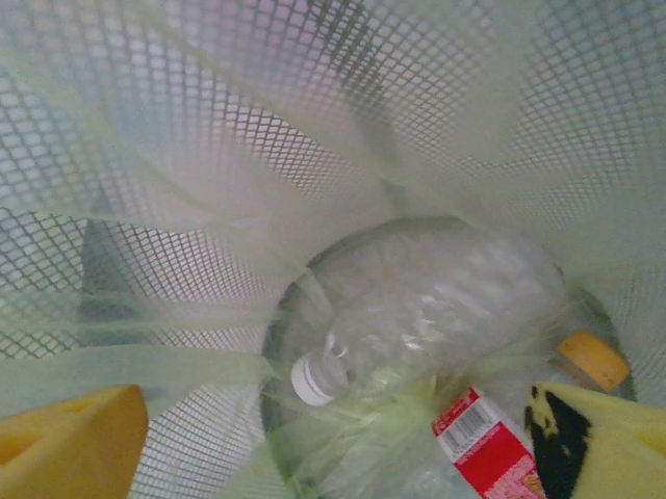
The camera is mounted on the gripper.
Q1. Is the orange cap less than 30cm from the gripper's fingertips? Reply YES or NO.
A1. YES

